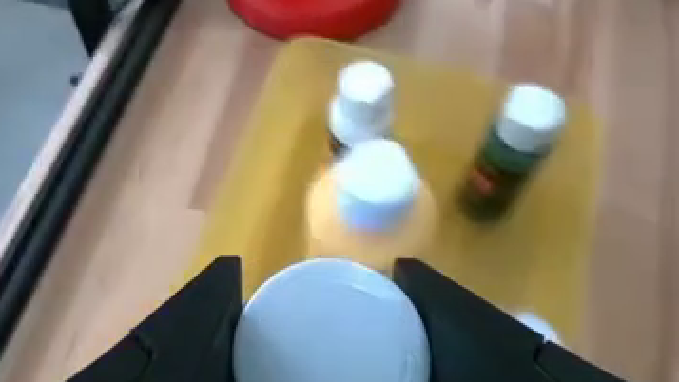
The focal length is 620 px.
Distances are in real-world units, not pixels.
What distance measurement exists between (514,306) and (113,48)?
0.319 m

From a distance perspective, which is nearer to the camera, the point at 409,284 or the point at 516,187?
the point at 409,284

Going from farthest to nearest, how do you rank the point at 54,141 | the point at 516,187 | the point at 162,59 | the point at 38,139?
the point at 38,139
the point at 162,59
the point at 54,141
the point at 516,187

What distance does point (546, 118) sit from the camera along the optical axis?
311mm

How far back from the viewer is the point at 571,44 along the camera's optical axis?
0.470 m

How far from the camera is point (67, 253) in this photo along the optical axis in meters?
0.365

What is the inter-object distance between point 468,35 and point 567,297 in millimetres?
204

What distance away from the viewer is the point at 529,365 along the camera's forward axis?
2.77 inches

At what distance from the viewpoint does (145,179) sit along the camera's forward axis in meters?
0.394

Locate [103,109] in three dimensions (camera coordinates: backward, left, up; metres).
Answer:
(-0.405, 0.161, 0.056)

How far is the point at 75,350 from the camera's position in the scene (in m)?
0.338

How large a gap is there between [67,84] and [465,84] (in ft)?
4.346

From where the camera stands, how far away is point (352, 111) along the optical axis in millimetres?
318

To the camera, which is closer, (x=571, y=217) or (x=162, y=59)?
(x=571, y=217)

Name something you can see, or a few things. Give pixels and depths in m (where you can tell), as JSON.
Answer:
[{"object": "yellow tray", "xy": [280, 130]}, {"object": "small white-capped bottle", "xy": [331, 362], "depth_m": 0.080}]

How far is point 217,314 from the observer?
0.264ft

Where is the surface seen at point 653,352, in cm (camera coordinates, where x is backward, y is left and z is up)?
(-36.2, -17.2, -8.9)
